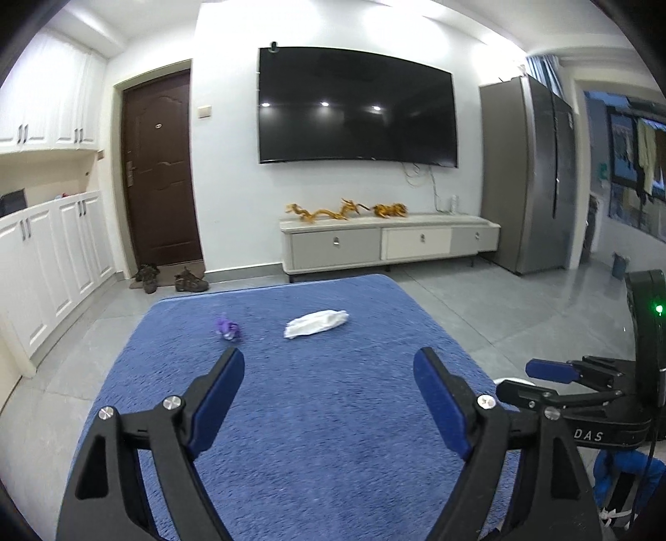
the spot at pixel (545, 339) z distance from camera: 0.98 m
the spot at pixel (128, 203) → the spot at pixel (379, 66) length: 2.59 m
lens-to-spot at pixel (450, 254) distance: 1.84 m
